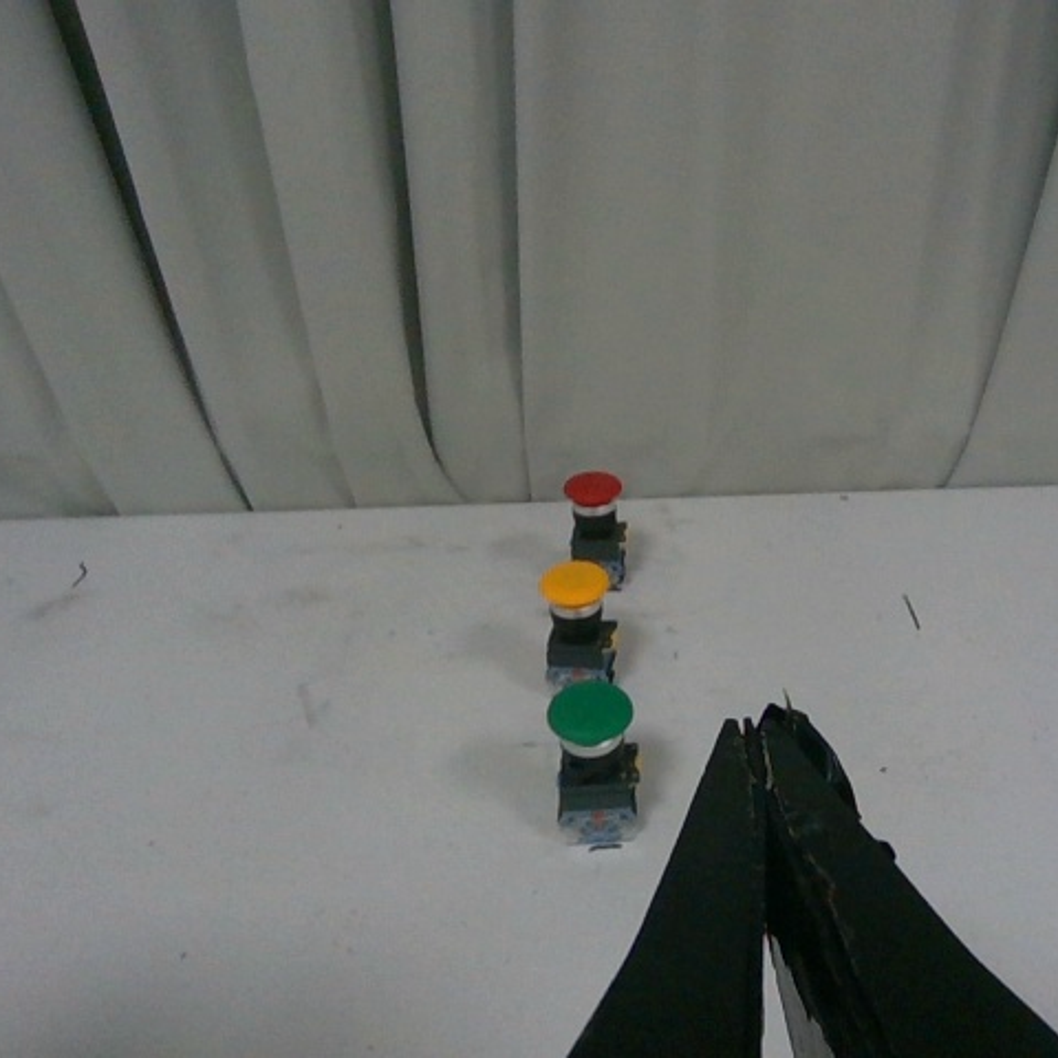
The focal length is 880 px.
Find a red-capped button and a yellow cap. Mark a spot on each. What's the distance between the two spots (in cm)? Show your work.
Red-capped button: at (596, 486), depth ≈ 57.4 cm
Yellow cap: at (571, 585), depth ≈ 48.2 cm
Offset across the image ≈ 6.0 cm
Depth offset = 57.4 - 48.2 = 9.2 cm
Distance = √(offset across the image² + depth offset²) = √(6.0² + 9.2²) = 11.0 cm
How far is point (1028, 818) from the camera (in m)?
0.426
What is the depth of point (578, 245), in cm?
56.8
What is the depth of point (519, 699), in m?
0.511
